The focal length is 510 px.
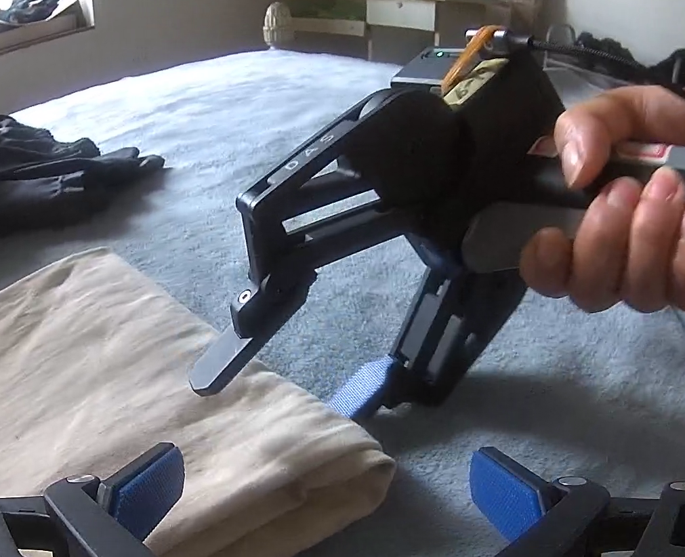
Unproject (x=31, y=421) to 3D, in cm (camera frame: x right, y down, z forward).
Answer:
(-14.0, 6.1, 19.1)

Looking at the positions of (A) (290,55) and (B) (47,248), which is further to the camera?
(A) (290,55)

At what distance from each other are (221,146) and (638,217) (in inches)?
18.12

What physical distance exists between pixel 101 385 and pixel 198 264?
13.0 centimetres

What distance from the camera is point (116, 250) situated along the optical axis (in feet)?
1.132

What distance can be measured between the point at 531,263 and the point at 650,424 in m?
0.123

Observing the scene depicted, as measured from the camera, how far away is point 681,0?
119.9 cm

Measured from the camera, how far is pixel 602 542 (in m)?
0.078

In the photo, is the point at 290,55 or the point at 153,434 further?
the point at 290,55

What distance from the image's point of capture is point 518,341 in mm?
270

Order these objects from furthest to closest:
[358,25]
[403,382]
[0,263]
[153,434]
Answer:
[358,25] → [0,263] → [403,382] → [153,434]

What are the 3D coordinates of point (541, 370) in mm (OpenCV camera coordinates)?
(105, 47, 251)

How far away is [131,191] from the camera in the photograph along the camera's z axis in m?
0.433

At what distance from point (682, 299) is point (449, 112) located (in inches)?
4.26

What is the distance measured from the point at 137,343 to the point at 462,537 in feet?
0.581

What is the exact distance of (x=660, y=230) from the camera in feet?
0.454

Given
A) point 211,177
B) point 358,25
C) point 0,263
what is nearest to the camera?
point 0,263

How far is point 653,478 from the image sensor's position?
19.0 cm

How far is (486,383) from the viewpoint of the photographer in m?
0.244

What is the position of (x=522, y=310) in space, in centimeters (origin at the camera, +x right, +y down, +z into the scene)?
(10.9, 1.8, 29.4)

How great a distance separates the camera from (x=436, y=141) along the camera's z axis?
0.184 m

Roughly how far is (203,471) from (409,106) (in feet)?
0.498

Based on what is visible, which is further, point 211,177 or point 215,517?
point 211,177
